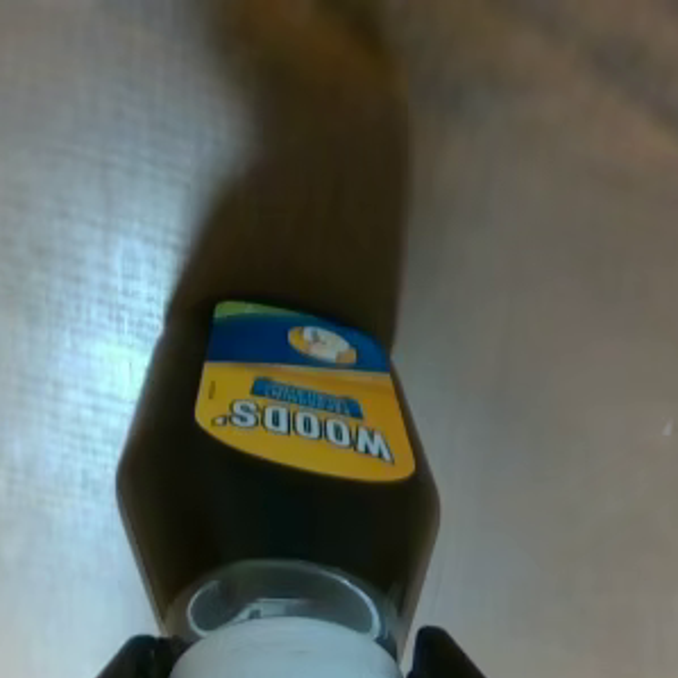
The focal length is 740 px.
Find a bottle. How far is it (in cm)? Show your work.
Location: (298, 443)
Opposite edges: (139, 557), (425, 557)
Span in the image = 425 - 139 = 286 px
True span ≈ 4.0 cm
Depth = focal length * true span / span in the image = 740 * 4.0 / 286 = 10.3 cm
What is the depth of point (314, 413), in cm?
11.8
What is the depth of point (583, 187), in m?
0.153
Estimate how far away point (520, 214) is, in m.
0.155
